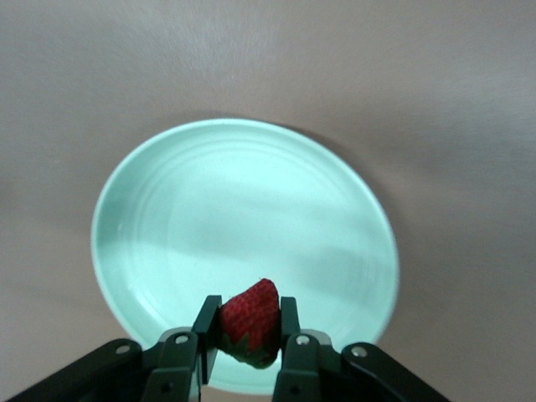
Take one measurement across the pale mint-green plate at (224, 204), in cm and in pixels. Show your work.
Actual span ≈ 18.9 cm
Edges: (92, 232), (393, 236)
Span in the image = sqrt((393 - 92)^2 + (236 - 232)^2) = 301 px
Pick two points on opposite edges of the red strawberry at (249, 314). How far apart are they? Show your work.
Actual span ≈ 3.3 cm
Edges: (249, 289), (249, 363)
Span in the image = 363 - 289 = 74 px
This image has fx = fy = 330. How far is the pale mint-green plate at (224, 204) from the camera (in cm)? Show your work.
Depth = focal length * actual span / span in the image = 330 * 18.9 / 301 = 20.7 cm
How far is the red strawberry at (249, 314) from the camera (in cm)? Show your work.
Depth = focal length * actual span / span in the image = 330 * 3.3 / 74 = 14.7 cm
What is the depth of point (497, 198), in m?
0.20
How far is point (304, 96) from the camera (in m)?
0.19
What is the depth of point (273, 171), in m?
0.20
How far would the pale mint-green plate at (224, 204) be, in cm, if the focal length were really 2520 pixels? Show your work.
Depth = focal length * actual span / span in the image = 2520 * 18.9 / 301 = 158.2 cm
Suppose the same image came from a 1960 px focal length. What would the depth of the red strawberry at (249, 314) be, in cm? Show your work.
Depth = focal length * actual span / span in the image = 1960 * 3.3 / 74 = 87.4 cm
